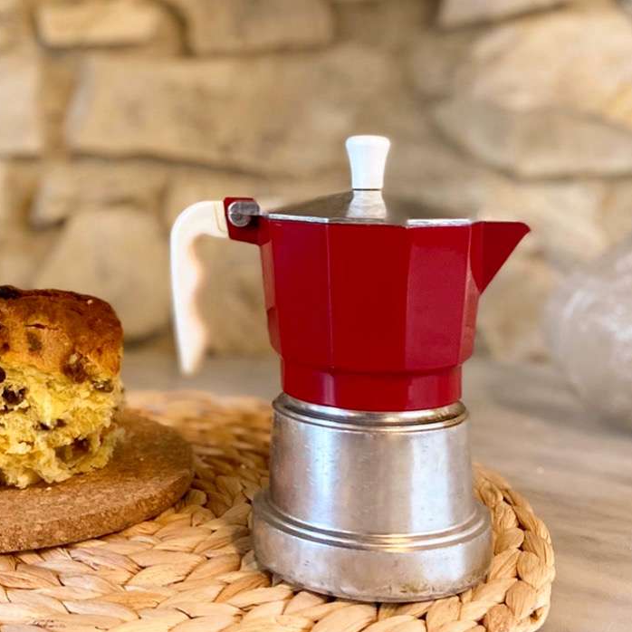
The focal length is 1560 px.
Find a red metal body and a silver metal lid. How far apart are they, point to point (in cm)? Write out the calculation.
Red metal body: pixel (375, 306), depth ≈ 55.0 cm
Silver metal lid: pixel (345, 202), depth ≈ 57.3 cm
Offset across the image ≈ 3.7 cm
Depth offset = 57.3 − 55.0 = 2.3 cm
Straight-line distance = √(offset across the image² + depth offset²) = √(3.7² + 2.3²) = 4.4 cm
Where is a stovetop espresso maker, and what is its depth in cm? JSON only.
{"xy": [362, 384], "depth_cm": 55.5}
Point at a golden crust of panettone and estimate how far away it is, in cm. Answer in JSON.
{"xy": [17, 330], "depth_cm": 61.8}
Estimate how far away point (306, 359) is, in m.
0.565
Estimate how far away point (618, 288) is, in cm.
76.7
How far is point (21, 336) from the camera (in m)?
0.616
